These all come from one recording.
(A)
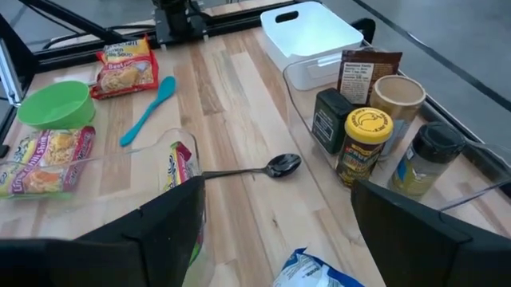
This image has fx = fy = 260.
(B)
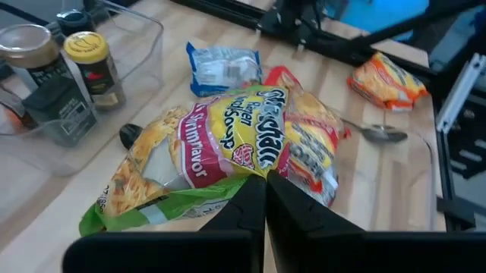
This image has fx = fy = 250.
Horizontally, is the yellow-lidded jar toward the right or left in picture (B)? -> Left
